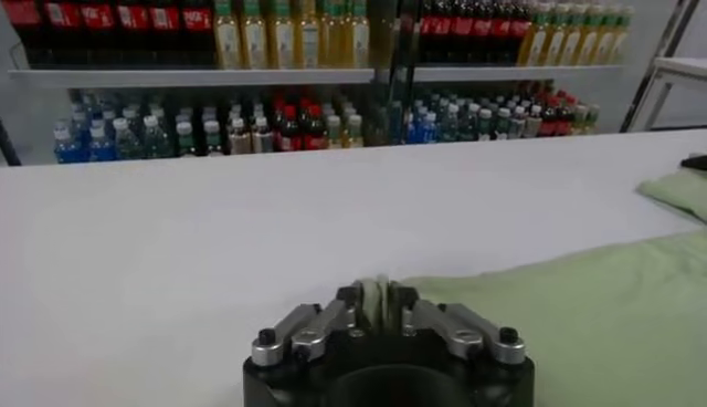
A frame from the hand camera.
What's the depth to point column 688, row 106 (inches)? Leave out the unit. 92.3
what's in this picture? A black and silver gripper is at a white table with light green fabric on it, in front of shelves stocked with bottled drinks.
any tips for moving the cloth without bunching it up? Keep a light pinch on the edge and pull slowly, low over the surface, so it slides flat.
I wonder if point column 663, row 89 is further away from the camera than the point at column 576, row 320. yes
What is the true 3D distance from the point at column 576, row 320 to point column 558, row 55 (inches)? Leave out the unit. 52.3
How much farther away does point column 318, row 143 sit than point column 221, row 351 (inches)? Leave out the unit. 37.3
